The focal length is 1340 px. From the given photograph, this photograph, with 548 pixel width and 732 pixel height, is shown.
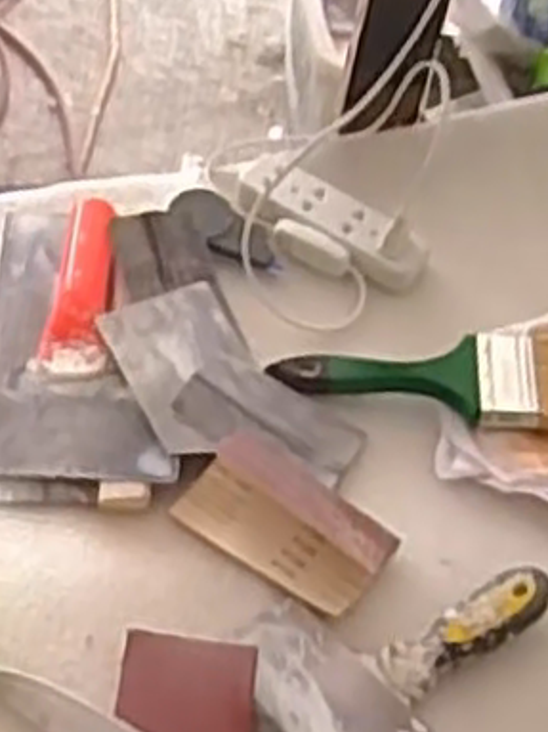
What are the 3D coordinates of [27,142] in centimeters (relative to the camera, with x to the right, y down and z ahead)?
(-33.0, -29.8, 179.3)

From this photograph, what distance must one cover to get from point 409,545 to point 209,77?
49.29 inches

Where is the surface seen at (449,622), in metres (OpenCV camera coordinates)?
(0.101, 0.147, 0.772)

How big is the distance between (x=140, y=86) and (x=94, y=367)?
1.115m

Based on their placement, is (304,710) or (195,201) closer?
(304,710)

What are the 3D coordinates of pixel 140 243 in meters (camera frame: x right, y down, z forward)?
(-0.092, -0.084, 0.926)

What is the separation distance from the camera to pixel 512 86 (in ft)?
3.980

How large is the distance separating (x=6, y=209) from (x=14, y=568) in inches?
11.90

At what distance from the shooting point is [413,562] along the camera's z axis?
0.815 meters

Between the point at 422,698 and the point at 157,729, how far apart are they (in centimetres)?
15.1

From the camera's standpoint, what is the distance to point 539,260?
99.3 centimetres

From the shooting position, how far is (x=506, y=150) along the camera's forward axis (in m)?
1.033

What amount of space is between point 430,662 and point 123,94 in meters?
1.287

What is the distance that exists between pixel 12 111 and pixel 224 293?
0.995 meters

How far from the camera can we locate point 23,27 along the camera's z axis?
1950 millimetres

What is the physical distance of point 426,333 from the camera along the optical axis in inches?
37.28

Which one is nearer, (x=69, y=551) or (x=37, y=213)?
(x=69, y=551)

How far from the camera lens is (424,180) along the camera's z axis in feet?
3.315

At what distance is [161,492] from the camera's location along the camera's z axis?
32.35 inches

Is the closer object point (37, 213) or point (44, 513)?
point (44, 513)

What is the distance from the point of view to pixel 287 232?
96.9cm
